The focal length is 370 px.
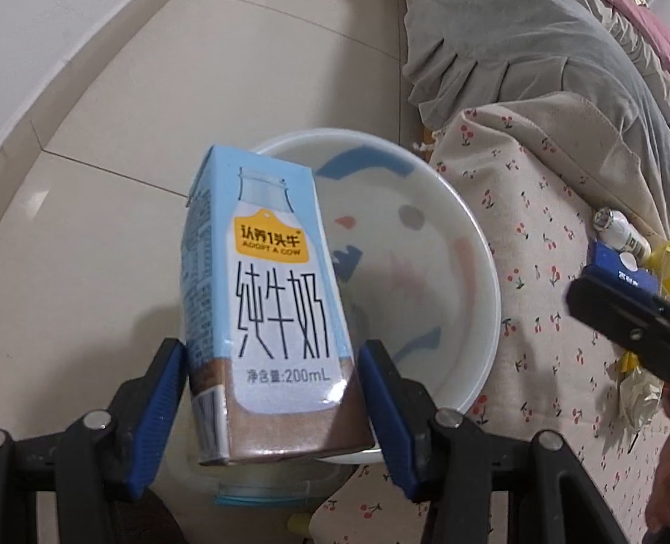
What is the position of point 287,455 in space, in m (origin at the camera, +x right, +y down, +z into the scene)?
(-0.011, 0.050, 0.092)

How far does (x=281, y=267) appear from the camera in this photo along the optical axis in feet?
0.39

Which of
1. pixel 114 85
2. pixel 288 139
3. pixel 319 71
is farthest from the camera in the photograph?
pixel 319 71

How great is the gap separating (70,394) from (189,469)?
202mm

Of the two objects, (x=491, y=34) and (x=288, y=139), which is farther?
(x=491, y=34)

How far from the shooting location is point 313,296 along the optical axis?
4.72 inches

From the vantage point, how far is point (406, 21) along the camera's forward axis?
0.76m

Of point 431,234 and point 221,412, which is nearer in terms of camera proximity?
point 221,412

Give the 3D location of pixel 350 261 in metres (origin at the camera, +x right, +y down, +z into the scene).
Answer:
(0.014, -0.010, 0.344)

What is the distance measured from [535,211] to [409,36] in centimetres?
66.8

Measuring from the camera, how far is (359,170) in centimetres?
24.0

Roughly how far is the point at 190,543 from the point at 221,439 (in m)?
0.41

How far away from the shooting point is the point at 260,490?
29.2 centimetres

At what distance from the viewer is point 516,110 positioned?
0.28 meters

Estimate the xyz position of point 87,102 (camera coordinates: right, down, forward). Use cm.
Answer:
(-40.0, -28.4, 46.5)

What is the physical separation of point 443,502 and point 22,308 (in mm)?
502

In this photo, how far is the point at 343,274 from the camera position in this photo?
36.4cm

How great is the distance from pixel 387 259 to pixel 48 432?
0.43 meters

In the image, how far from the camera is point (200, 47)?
23.42 inches

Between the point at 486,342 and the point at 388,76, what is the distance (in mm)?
750

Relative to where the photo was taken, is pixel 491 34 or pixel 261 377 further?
pixel 491 34

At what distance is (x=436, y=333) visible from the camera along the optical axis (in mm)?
256

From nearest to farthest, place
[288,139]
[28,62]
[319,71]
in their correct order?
[288,139] → [28,62] → [319,71]
